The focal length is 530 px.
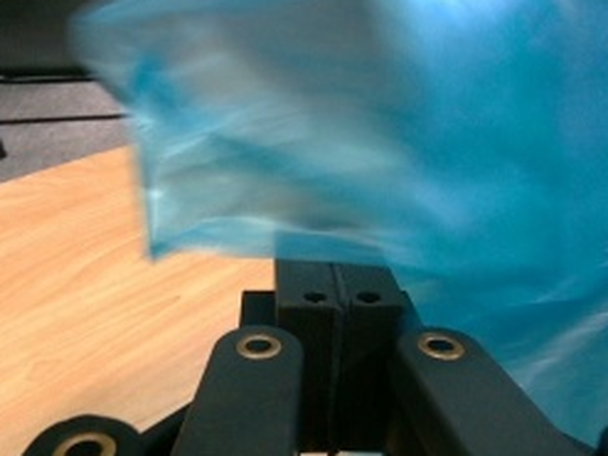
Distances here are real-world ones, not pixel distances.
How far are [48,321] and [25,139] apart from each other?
53.11 inches

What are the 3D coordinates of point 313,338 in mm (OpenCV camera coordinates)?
(1, 17, 82)

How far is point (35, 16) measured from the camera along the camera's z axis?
110.2cm

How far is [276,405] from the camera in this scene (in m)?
0.061

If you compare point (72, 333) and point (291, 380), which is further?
point (72, 333)

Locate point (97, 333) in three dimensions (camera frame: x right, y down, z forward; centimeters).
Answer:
(-13.6, 7.0, 33.9)

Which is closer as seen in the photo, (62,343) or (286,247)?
(286,247)

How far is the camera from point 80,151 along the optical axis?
1.485 m

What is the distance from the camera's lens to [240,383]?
6.5cm

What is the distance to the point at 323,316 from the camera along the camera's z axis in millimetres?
81

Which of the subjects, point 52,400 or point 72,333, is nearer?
point 52,400

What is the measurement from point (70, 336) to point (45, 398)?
4.6cm

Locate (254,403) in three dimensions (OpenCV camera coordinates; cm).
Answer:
(-0.6, 2.0, 6.1)

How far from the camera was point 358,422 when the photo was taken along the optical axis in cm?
8.4

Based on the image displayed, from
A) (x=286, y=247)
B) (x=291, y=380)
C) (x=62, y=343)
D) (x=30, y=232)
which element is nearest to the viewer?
(x=291, y=380)

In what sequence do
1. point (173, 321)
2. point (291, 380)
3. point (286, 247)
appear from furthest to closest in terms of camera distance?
1. point (173, 321)
2. point (286, 247)
3. point (291, 380)

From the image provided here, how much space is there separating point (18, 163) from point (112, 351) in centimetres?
127.7

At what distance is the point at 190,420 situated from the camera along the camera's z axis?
58mm

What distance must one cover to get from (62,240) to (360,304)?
0.372 m

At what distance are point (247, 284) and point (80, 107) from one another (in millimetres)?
1446

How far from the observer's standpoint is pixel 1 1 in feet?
3.705

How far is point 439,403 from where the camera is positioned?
63 mm
